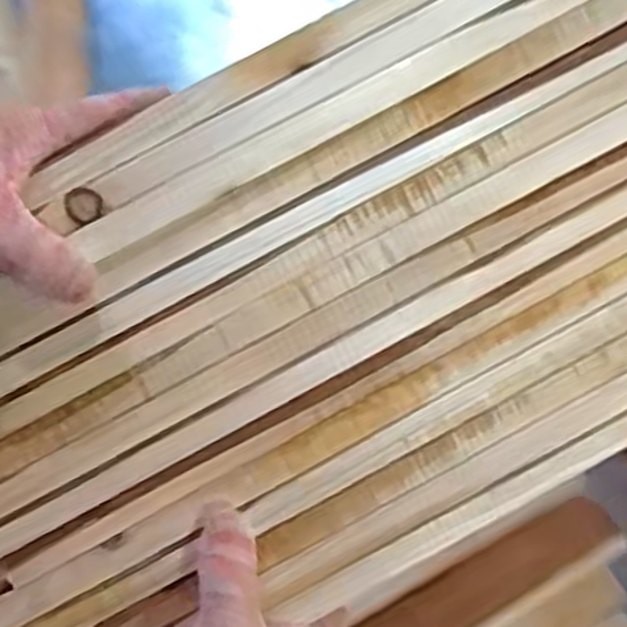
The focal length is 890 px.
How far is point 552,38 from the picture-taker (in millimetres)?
483

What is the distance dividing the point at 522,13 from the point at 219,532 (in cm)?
31.6

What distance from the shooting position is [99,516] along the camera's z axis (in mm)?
462

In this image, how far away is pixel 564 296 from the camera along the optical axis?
0.490 metres

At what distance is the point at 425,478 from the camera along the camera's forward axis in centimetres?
47.9

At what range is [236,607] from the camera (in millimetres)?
440

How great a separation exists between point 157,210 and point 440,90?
0.162 metres

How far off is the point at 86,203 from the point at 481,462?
249 millimetres

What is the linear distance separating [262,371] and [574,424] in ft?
0.571

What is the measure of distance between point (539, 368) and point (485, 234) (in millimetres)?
79

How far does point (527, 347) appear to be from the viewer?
0.486 metres

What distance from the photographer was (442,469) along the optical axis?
1.578 feet

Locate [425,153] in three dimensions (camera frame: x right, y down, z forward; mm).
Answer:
(60, -85, 477)

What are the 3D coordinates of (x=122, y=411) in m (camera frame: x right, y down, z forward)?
(-0.100, 0.051, 0.462)

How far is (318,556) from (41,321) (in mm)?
190

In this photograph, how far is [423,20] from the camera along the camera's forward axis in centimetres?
47.5

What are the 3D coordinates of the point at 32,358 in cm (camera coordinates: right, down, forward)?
(-14.3, 2.3, 45.4)

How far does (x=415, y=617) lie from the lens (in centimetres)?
63.9
